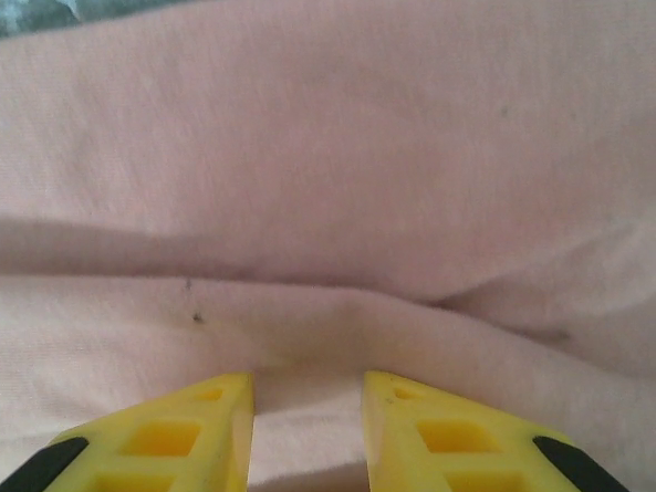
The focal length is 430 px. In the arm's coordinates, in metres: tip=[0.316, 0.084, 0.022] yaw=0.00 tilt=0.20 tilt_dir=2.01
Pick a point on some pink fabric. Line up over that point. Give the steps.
Pink fabric: at (382, 171)
Spot straight below the gripper: (309, 379)
Gap right in the picture ≈ 0.014 m
Gap up in the picture ≈ 0.047 m
Picture right, in the arm's axes = (cos(yaw), sin(yaw)) = (cos(0.00), sin(0.00)) = (1.000, 0.000)
Picture up, in the arm's axes = (-sin(yaw), cos(yaw)) = (0.000, 1.000)
Move = gap right × picture right + gap up × picture up = 0.014 × (1.000, 0.000) + 0.047 × (0.000, 1.000) = (0.014, 0.047) m
Goal = tip + move = (0.316, 0.084) + (0.014, 0.047) = (0.330, 0.131) m
Length of the move = √(0.014² + 0.047²) = 0.049 m
Lined up to begin with (within 0.02 m)? 0.049 ≥ 0.02, so no
